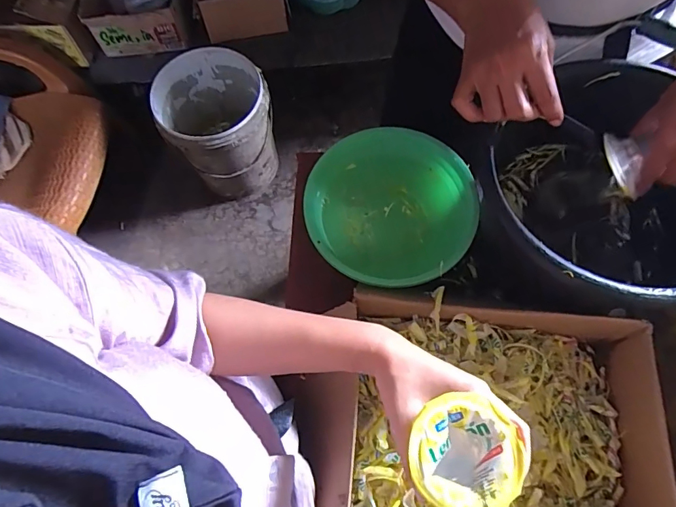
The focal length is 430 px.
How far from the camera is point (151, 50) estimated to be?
1.237 m

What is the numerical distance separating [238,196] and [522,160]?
1.014 metres

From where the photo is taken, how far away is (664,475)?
0.454 m

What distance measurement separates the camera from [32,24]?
1120 millimetres

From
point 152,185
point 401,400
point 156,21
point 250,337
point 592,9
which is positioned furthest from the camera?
point 152,185

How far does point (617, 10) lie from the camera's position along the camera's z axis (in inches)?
17.10

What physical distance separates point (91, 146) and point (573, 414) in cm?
125.8

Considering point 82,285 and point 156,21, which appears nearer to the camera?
point 82,285

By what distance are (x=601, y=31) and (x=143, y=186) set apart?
4.115 ft

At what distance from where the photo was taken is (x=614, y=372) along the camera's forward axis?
53.7cm

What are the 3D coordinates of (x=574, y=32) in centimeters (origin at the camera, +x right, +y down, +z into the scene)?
(25.4, -23.7, 46.3)

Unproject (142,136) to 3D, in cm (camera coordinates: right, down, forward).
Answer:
(-56.8, -34.1, 125.5)

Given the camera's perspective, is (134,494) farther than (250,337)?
No

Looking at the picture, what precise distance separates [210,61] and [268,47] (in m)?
0.208

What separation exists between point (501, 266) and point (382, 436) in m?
0.291

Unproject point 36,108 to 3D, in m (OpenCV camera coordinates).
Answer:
(-0.839, -0.405, 1.202)

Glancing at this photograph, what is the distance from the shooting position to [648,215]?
538 mm

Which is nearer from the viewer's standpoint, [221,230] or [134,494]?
[134,494]

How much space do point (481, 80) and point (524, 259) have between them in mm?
293

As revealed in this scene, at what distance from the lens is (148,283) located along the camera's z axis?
320 millimetres

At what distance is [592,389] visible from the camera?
556 mm

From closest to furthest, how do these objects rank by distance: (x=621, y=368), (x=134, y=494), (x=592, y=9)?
(x=134, y=494) < (x=592, y=9) < (x=621, y=368)

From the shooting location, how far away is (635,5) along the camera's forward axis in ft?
1.425
